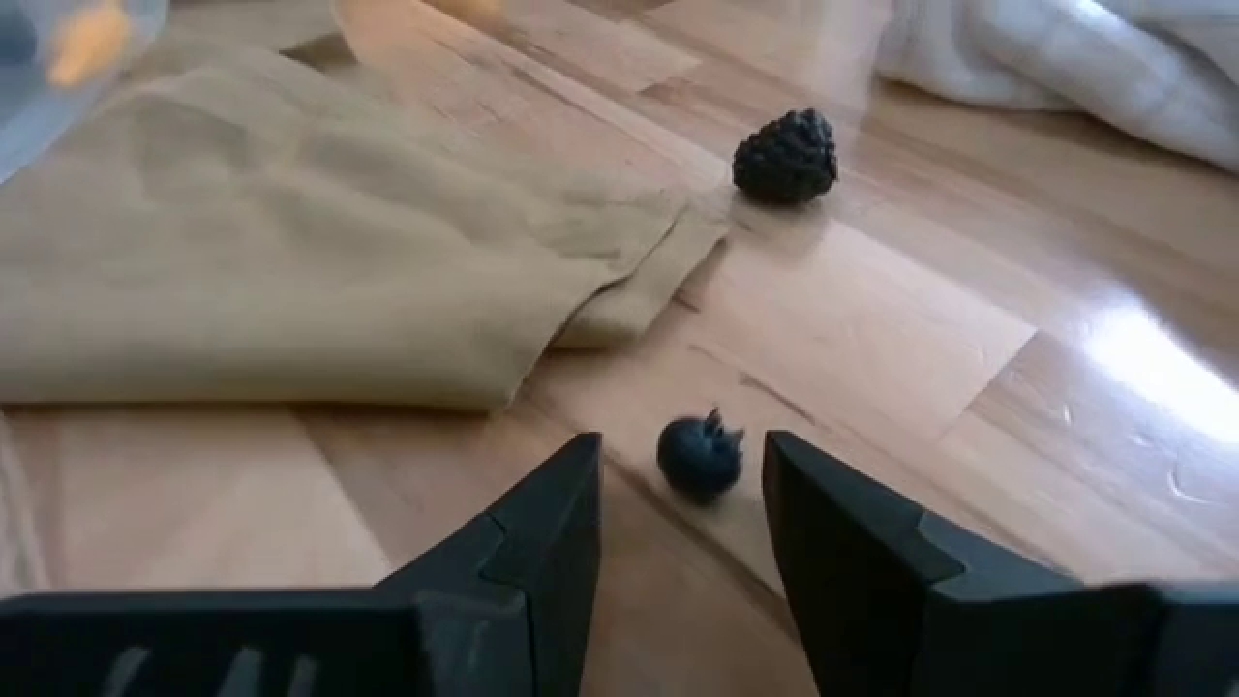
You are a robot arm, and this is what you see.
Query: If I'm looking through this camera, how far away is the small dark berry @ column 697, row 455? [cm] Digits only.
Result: 10.7
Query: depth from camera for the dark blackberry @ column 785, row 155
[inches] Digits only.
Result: 6.3
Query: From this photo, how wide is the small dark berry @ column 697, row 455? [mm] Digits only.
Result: 16
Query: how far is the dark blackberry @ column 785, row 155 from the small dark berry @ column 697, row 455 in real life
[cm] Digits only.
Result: 9.0
